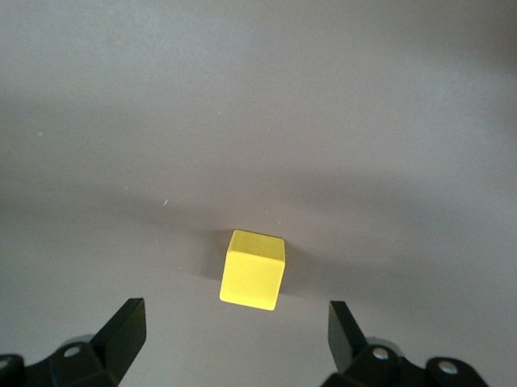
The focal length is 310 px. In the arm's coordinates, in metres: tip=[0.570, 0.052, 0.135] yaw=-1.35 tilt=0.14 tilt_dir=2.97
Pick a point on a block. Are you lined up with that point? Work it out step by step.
Block: at (252, 270)
Spot straight below the gripper: (255, 220)
Error right in the picture ≈ 0.000 m
Error up in the picture ≈ -0.029 m
Picture right, in the arm's axes = (cos(yaw), sin(yaw)) = (cos(-1.35), sin(-1.35)) = (0.219, -0.976)
Picture up, in the arm's axes = (-sin(yaw), cos(yaw)) = (0.976, 0.219)
Move = error right × picture right + error up × picture up = 0.000 × (0.219, -0.976) + (-0.029) × (0.976, 0.219) = (-0.028, -0.006) m
Goal = tip + move = (0.570, 0.052) + (-0.028, -0.006) = (0.542, 0.046) m
Distance to move = √((-0.028)² + (-0.006)²) = 0.029 m
Lined up (within 0.02 m)? 0.029 ≥ 0.02, so no
